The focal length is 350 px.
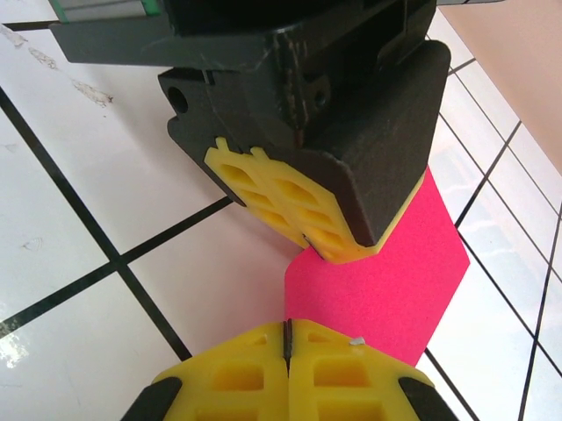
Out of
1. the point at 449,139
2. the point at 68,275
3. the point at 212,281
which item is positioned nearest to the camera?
the point at 68,275

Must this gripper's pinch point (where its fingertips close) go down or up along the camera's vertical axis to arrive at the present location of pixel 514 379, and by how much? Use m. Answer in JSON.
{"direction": "down", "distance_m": 0.069}

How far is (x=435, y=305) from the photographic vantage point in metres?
0.187

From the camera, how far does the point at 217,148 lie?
84 mm

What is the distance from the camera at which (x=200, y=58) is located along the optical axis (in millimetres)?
57

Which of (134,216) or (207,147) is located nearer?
(207,147)

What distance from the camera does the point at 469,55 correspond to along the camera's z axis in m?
0.440

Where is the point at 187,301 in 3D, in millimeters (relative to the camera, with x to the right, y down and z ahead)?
(-34, 32, 127)

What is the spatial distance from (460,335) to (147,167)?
0.640ft

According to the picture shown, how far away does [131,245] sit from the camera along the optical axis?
0.408 ft

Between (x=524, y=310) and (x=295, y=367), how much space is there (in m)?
0.264

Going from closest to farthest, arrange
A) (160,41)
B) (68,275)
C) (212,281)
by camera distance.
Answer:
(160,41)
(68,275)
(212,281)

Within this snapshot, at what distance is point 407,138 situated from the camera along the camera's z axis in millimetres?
78

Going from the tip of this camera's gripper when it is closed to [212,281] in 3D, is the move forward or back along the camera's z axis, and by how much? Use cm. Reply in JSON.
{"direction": "forward", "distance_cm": 4.2}

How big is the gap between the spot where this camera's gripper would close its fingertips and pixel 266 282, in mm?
56

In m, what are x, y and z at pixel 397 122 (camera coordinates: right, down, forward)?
(0.024, -0.019, 0.070)

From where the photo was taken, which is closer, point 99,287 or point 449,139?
point 99,287

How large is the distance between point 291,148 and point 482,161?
0.324 meters

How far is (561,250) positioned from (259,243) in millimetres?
345

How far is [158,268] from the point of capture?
0.126 m

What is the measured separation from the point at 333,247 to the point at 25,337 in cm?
9.3

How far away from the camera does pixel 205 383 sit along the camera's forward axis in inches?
2.49

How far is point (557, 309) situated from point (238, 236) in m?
0.291

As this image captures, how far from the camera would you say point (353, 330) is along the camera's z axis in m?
0.132

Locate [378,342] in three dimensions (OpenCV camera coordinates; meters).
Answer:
(0.041, 0.053, 0.144)

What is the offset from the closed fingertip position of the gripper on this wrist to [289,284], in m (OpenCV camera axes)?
(0.001, -0.011, 0.021)
